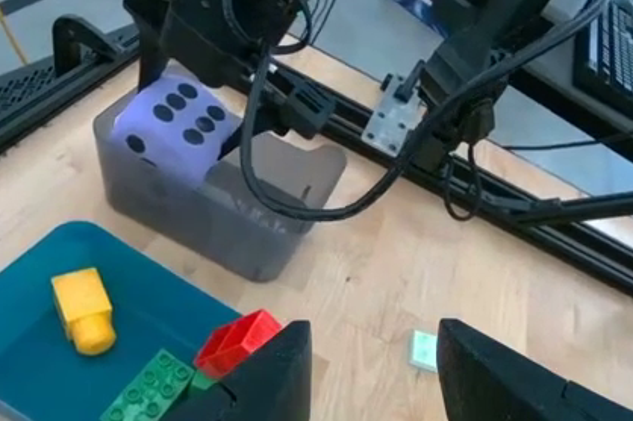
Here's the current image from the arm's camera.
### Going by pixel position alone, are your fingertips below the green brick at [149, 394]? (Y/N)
N.

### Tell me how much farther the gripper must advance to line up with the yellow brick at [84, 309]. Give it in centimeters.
Looking down the gripper's axis, the fingertips are behind the yellow brick at [84, 309] by 21.1 centimeters.

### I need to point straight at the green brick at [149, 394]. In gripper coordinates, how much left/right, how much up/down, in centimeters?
The in-plane displacement from the gripper axis to the green brick at [149, 394] amounts to 13.1 centimeters left and 15.2 centimeters down.

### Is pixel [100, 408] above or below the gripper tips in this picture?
Pixel [100, 408] appears below the gripper tips in the picture.

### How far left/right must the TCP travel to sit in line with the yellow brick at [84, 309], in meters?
Compared with the fingertips, the yellow brick at [84, 309] sits off to the side by 0.180 meters left.

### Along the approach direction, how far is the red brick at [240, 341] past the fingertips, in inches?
Moving straight along its axis, the tool tip reaches the level of the red brick at [240, 341] after 6.7 inches.

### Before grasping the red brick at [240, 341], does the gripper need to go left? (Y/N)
Y

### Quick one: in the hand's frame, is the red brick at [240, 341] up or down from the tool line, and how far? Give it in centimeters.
The up/down move of the end effector in its own frame that lines it up with the red brick at [240, 341] is 10.2 centimeters down.

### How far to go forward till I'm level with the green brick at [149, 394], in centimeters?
The forward distance from the fingertips along the tool axis to the green brick at [149, 394] is 18.4 centimeters.

